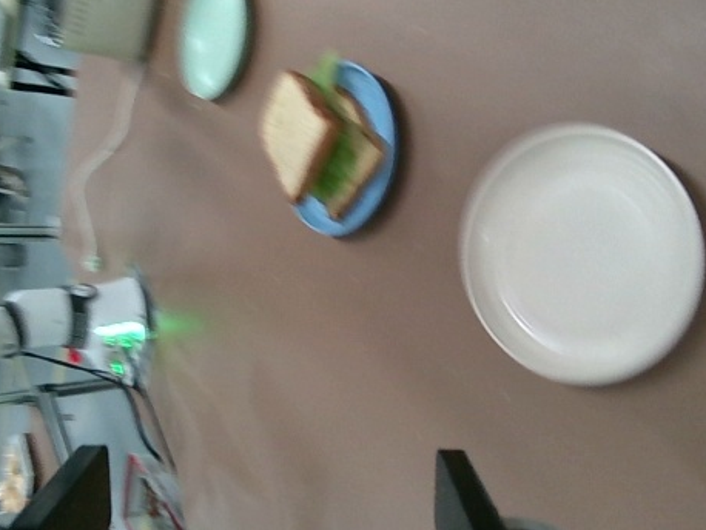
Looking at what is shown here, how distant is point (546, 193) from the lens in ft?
1.672

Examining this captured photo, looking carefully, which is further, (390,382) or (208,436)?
(208,436)

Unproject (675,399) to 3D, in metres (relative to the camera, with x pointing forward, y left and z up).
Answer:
(0.442, -0.231, -0.097)

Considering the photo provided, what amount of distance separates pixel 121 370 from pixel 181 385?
155 millimetres

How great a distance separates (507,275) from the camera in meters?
0.546

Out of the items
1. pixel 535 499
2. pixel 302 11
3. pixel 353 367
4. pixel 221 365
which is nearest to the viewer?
pixel 535 499

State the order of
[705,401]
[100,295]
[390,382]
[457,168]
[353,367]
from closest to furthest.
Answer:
[705,401], [457,168], [390,382], [353,367], [100,295]

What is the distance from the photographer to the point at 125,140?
1446 millimetres

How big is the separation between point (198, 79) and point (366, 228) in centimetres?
57.9

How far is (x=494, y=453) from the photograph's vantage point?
1.864 ft

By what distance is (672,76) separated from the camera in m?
0.448

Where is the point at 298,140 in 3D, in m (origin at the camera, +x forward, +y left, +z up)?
(0.704, 0.066, 0.148)

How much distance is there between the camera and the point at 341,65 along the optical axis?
0.743m

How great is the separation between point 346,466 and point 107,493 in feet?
2.045

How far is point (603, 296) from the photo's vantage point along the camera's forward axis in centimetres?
48.3

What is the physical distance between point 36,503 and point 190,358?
3.351 feet

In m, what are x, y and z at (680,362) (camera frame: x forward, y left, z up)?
(0.441, -0.234, -0.070)

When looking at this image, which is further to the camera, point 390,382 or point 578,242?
point 390,382

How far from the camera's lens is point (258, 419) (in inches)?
35.65

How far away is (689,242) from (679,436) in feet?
0.456

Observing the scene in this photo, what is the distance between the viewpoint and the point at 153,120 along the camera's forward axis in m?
1.302

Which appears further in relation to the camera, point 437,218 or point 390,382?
point 390,382

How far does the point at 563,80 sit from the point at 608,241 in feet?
0.480
